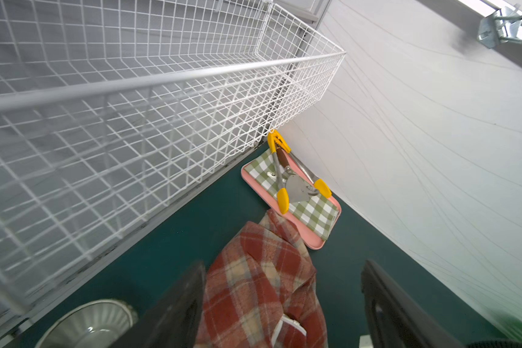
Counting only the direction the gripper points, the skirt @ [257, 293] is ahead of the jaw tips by 0.167m.
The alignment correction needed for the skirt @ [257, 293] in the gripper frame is 0.049m to the left and 0.279m down.
